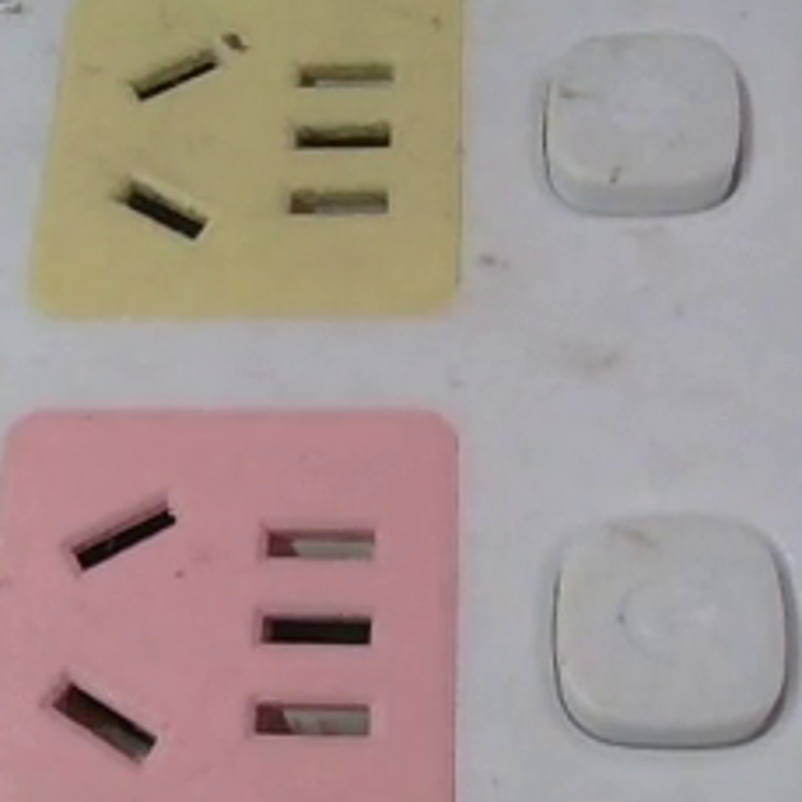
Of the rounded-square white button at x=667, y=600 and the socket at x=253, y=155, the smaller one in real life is the rounded-square white button.
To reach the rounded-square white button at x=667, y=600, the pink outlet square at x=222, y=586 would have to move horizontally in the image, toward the right.
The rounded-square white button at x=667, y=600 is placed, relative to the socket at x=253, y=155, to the right in this shot.
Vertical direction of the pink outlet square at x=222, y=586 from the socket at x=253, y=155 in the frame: down
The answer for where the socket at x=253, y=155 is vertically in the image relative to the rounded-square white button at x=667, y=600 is up.
